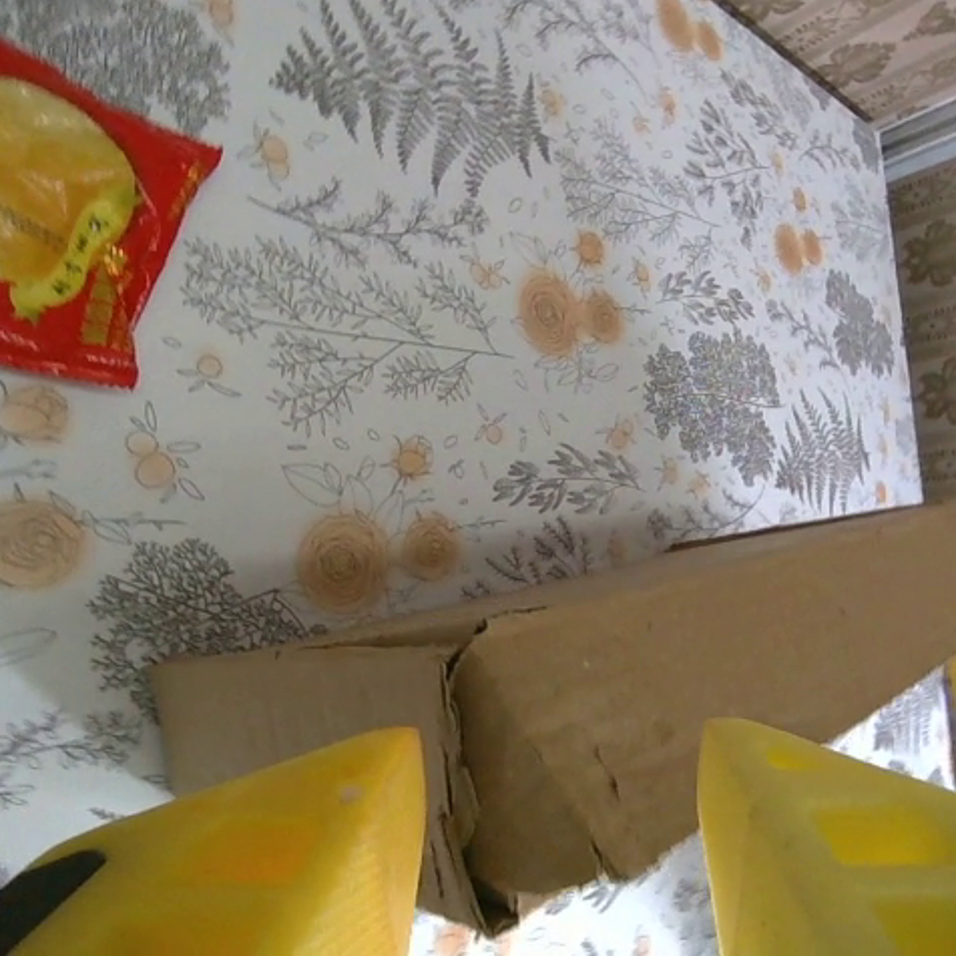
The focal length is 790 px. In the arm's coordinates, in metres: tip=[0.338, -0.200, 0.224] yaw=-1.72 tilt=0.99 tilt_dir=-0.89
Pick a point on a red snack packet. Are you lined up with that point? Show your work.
Red snack packet: pixel (41, 183)
Going straight down, the gripper lands at: (75, 694)
Offset right in the picture ≈ -0.030 m
Offset up in the picture ≈ 0.151 m
Picture right, in the arm's axes = (cos(yaw), sin(yaw)) = (cos(-1.72), sin(-1.72)) = (-0.149, -0.989)
Picture up, in the arm's axes = (-sin(yaw), cos(yaw)) = (0.989, -0.149)
Move = offset right × picture right + offset up × picture up = -0.030 × (-0.149, -0.989) + 0.151 × (0.989, -0.149) = (0.154, 0.007) m
Goal = tip + move = (0.338, -0.200) + (0.154, 0.007) = (0.492, -0.193) m
Length of the move = √(0.154² + 0.007²) = 0.154 m
Lined up (within 0.02 m)? 0.154 ≥ 0.02, so no
